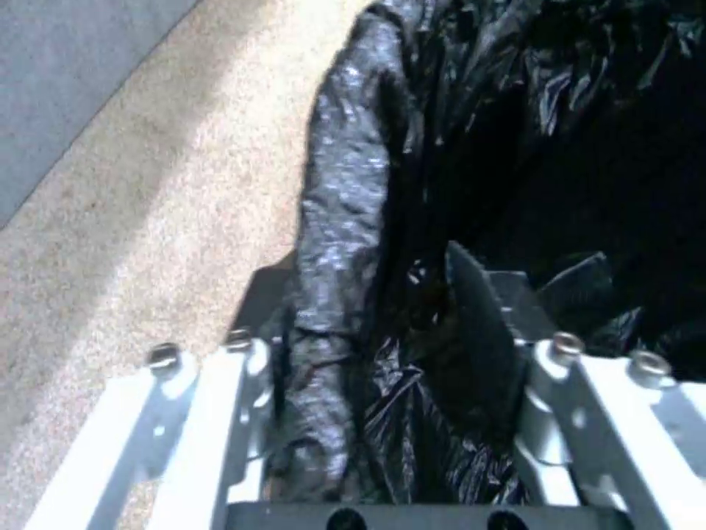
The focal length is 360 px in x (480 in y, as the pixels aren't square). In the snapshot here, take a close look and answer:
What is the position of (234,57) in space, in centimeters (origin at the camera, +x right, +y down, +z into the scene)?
(-15.0, -19.6, 44.8)

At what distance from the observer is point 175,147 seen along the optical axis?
1.317 feet

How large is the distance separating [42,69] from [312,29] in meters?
0.29

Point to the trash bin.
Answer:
[354, 242]

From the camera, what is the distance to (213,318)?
34.8 centimetres

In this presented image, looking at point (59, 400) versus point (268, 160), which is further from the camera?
point (268, 160)

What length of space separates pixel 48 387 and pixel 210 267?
0.517ft

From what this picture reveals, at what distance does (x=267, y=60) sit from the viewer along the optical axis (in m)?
0.45

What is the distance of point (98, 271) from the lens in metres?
0.35

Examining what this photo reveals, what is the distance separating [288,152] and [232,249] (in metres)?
0.11

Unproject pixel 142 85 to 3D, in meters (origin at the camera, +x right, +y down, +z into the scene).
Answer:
(-0.250, -0.160, 0.419)

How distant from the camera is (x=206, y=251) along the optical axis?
1.207 ft

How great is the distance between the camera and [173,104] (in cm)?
41.7

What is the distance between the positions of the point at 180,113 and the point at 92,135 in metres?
0.09

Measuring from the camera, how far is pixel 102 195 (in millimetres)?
374

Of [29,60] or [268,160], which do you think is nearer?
[29,60]

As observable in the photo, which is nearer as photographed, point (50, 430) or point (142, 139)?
point (50, 430)

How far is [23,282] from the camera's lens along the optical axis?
33.8 centimetres
